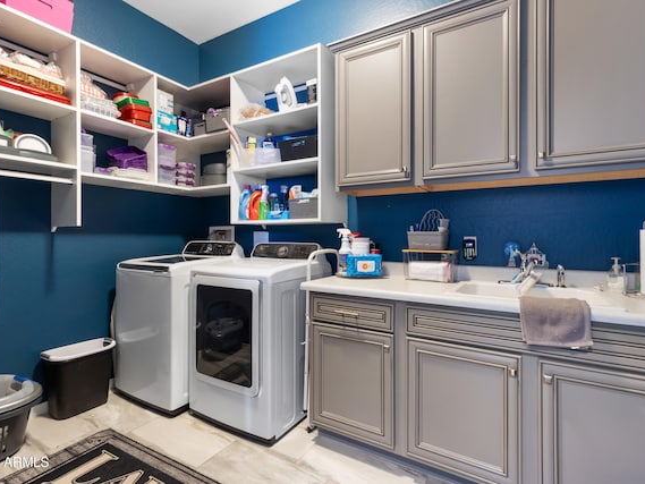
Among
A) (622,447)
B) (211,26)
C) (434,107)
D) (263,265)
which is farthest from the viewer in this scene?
(211,26)

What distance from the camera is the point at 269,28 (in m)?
2.84

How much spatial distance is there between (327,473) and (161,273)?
1.52 metres

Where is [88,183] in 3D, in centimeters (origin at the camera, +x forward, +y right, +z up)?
(249, -170, 43)

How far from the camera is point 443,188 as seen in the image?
202cm

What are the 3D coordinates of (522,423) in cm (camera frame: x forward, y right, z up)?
(135, 82, -74)

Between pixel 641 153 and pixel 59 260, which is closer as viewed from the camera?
pixel 641 153

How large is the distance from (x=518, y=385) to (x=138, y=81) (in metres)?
3.19

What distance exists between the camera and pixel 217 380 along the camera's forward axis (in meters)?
2.05

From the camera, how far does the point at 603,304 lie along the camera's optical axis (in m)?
1.37

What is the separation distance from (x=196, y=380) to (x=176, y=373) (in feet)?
0.46

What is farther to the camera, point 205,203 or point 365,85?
point 205,203

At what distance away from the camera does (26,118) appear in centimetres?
218

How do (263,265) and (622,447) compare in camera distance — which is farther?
(263,265)

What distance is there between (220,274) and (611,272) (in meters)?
2.06

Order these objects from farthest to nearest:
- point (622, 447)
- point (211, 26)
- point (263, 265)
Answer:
point (211, 26) → point (263, 265) → point (622, 447)

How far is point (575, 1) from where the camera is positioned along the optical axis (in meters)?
1.47

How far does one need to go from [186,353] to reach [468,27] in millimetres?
2534

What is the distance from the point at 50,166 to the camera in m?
2.05

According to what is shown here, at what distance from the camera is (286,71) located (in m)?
2.52

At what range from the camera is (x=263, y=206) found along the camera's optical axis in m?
2.59

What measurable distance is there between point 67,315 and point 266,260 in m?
1.45

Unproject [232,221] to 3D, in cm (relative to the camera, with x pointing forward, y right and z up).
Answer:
(265, -70, 16)
